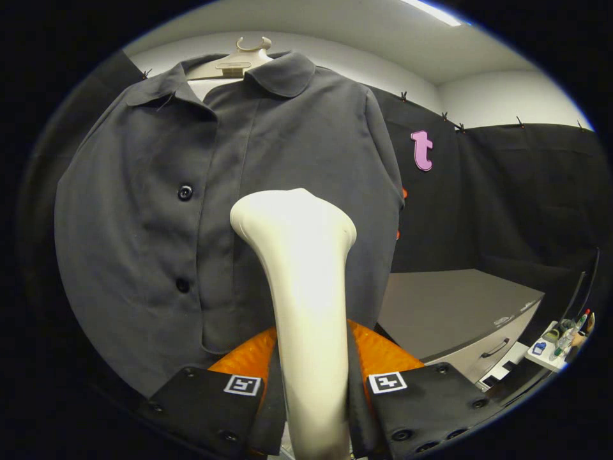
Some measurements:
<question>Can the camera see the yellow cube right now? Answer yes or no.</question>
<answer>No</answer>
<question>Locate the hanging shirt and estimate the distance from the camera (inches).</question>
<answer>column 158, row 242, 6.2 in</answer>
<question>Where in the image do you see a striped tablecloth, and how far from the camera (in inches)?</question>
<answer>This photo doesn't show any striped tablecloth.</answer>
